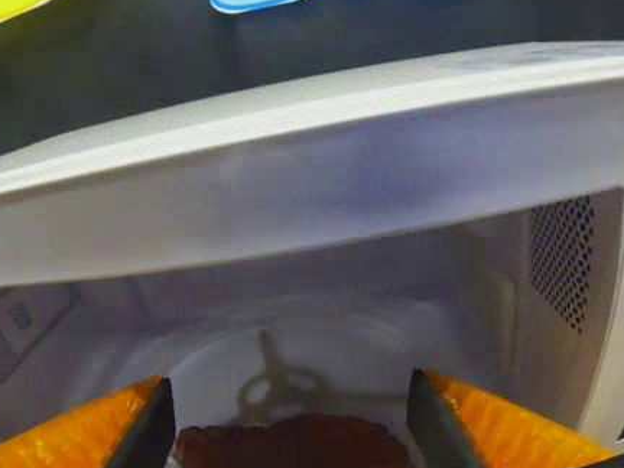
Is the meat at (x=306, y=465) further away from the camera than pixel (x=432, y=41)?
no
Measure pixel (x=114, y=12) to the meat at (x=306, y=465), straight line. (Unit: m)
0.526 m
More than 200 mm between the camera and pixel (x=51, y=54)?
yes
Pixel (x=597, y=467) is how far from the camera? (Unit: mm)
79 mm
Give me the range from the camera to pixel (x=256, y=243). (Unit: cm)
9.6 cm
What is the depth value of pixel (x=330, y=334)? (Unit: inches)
11.7 in
